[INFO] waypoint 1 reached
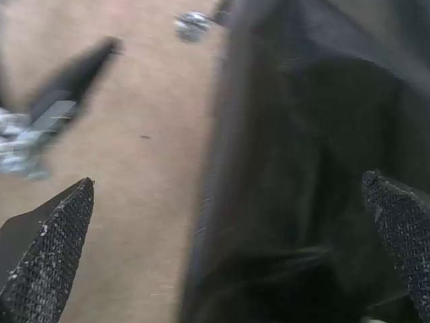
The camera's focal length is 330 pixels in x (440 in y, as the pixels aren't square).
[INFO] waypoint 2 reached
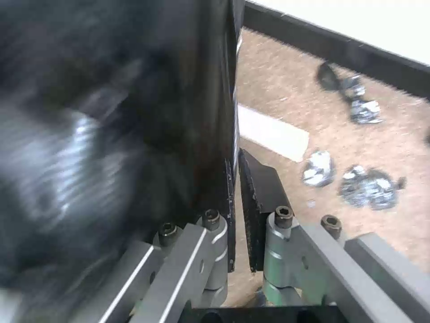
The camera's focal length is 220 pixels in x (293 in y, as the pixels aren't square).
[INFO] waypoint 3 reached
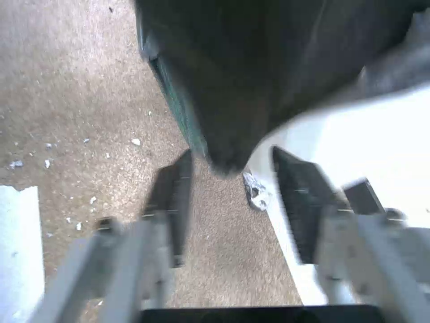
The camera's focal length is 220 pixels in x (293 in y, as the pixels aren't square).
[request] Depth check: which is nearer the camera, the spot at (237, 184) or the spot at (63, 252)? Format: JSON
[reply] {"value": "spot at (63, 252)"}
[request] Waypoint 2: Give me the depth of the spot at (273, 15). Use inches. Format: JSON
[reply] {"value_in": 19.2}
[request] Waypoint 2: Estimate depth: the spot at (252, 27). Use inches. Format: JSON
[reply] {"value_in": 20.6}
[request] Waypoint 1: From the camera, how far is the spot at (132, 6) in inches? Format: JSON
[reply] {"value_in": 18.9}
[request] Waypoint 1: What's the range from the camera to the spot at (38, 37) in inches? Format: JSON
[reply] {"value_in": 17.9}
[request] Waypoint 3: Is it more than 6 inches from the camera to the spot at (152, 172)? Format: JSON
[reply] {"value": true}
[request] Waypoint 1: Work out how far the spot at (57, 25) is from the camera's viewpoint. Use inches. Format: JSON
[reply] {"value_in": 18.2}
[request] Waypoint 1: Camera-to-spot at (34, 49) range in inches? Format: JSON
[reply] {"value_in": 17.8}
